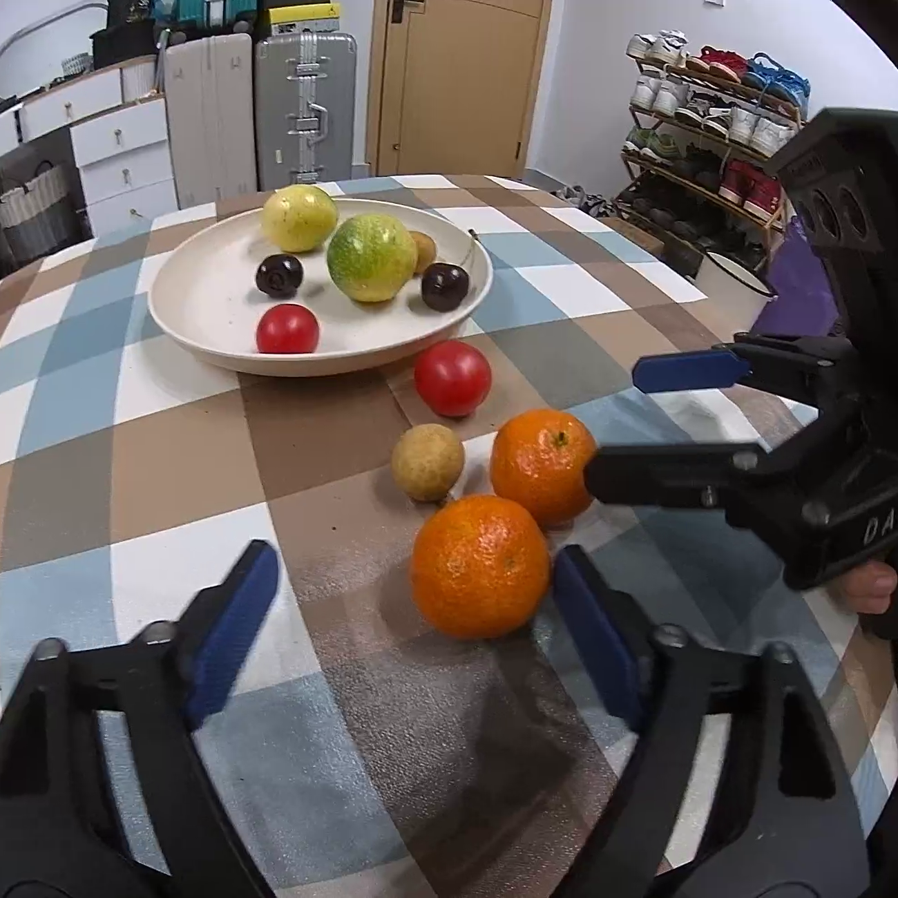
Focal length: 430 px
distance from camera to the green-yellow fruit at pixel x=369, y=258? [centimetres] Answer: 19.3 centimetres
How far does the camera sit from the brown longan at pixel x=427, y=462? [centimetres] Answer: 13.8 centimetres
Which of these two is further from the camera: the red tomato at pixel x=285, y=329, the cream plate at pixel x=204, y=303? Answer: the cream plate
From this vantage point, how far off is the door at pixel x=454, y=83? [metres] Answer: 1.547 metres
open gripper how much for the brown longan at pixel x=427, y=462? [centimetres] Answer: 2.4 centimetres
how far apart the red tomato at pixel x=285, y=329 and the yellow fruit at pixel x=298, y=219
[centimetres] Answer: 11.5 centimetres
